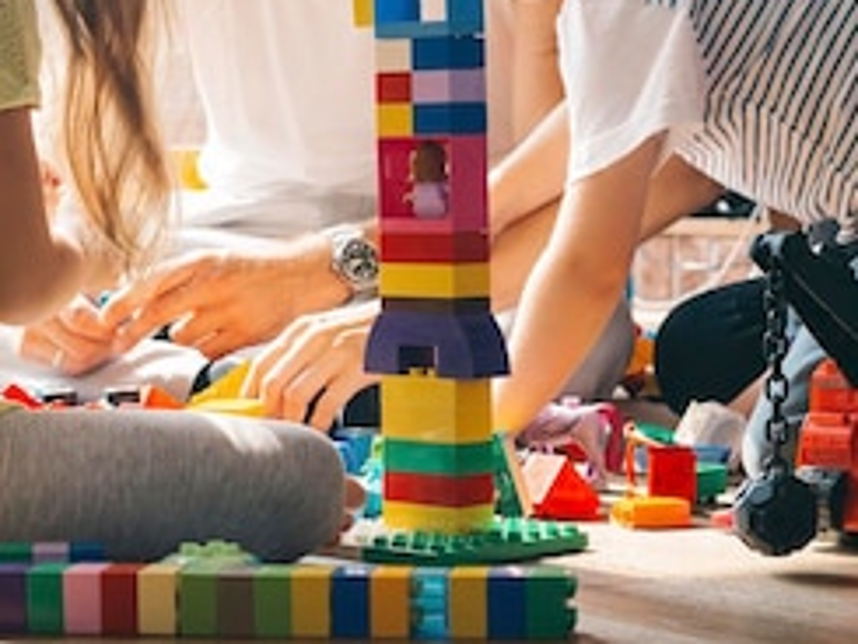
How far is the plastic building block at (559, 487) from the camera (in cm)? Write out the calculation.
Edges: (521, 488), (595, 488)
True span ≈ 6.1 cm
Span in the image = 595 - 521 = 74 px
Focal length ≈ 2740 px
Distance = focal length · true span / span in the image = 2740 · 6.1 / 74 = 225.9 cm
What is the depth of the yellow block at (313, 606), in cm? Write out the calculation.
Edges: (310, 562), (311, 640)
True span ≈ 4.9 cm
Span in the image = √((311 - 310)² + (640 - 562)²) = 78 px
Distance = focal length · true span / span in the image = 2740 · 4.9 / 78 = 172.1 cm
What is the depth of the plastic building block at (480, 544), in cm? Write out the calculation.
Edges: (341, 545), (587, 539)
True span ≈ 17.2 cm
Span in the image = √((587 - 341)² + (545 - 539)²) = 246 px
Distance = focal length · true span / span in the image = 2740 · 17.2 / 246 = 191.6 cm
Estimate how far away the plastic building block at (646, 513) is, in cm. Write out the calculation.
Edges: (610, 510), (693, 510)
True span ≈ 6.8 cm
Span in the image = 693 - 610 = 83 px
Distance = focal length · true span / span in the image = 2740 · 6.8 / 83 = 224.5 cm
